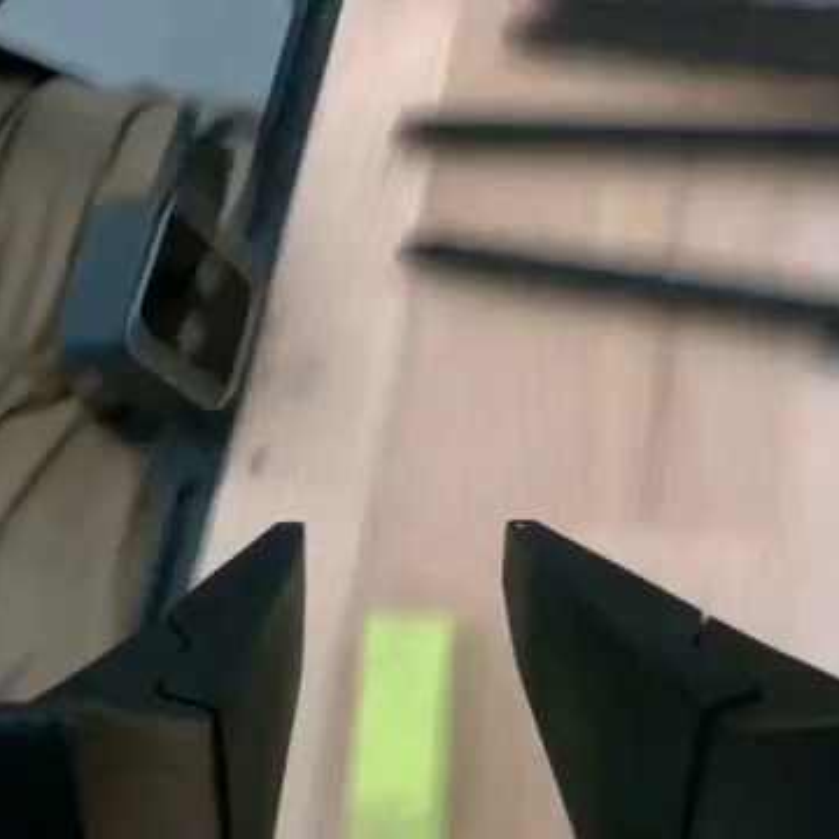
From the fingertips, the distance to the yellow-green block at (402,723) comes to 2.9 inches.
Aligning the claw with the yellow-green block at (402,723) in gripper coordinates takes 0.2 inches right and 2.5 inches down.
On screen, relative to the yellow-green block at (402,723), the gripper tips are higher.
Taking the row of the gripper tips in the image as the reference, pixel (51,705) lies below it.
